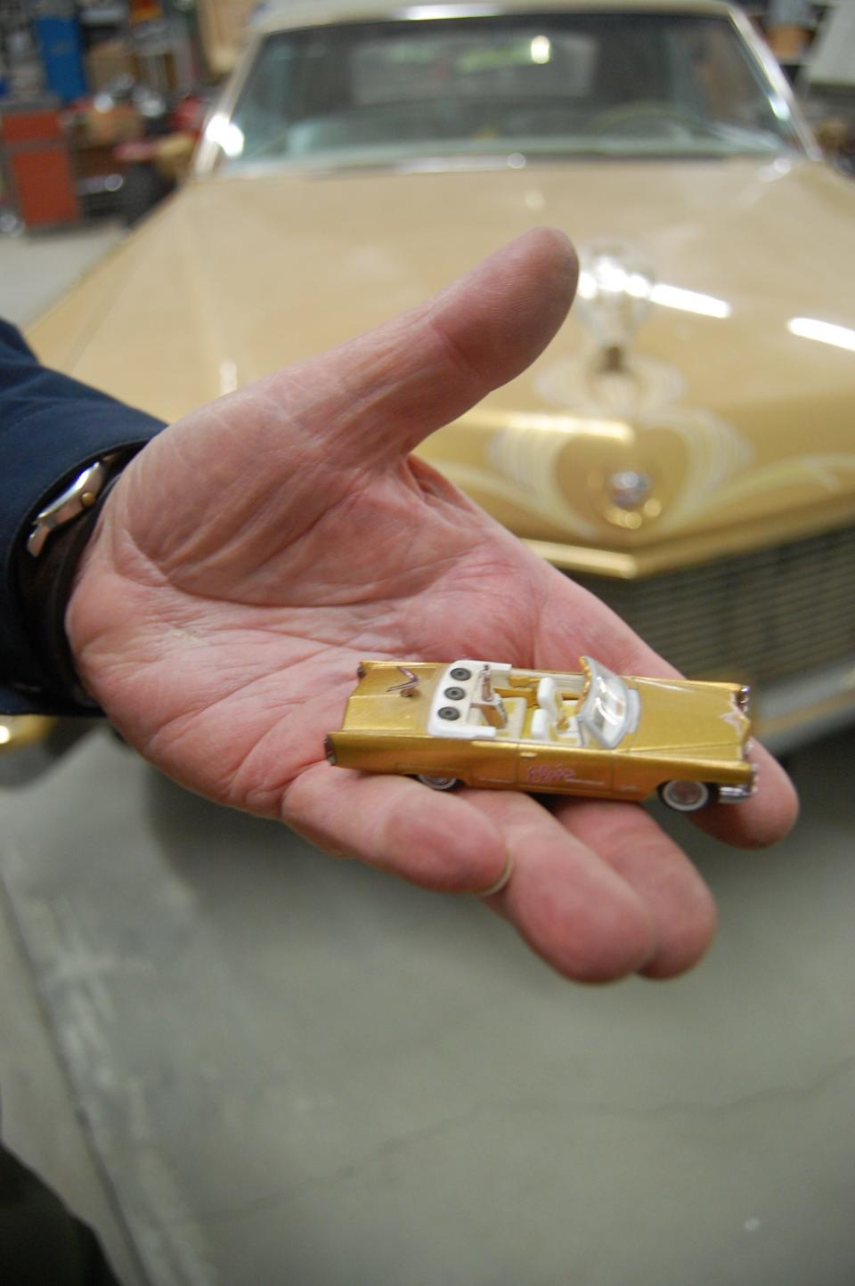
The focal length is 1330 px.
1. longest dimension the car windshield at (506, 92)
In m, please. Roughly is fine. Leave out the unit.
1.3
